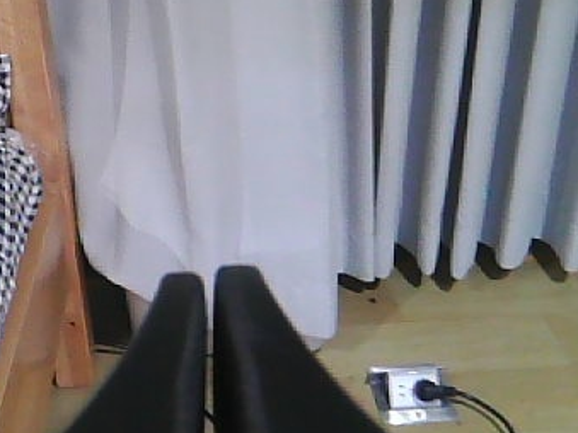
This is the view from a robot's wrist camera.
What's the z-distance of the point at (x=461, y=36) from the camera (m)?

Looks like 1.364 m.

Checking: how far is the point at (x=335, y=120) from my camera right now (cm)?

129.6 cm or so.

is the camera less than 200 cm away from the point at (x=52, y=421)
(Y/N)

Y

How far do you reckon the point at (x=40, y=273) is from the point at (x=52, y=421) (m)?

They're about 0.397 m apart.

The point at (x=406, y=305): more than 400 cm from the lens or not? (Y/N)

N

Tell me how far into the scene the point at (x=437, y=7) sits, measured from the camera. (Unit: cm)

136.6 cm from the camera.

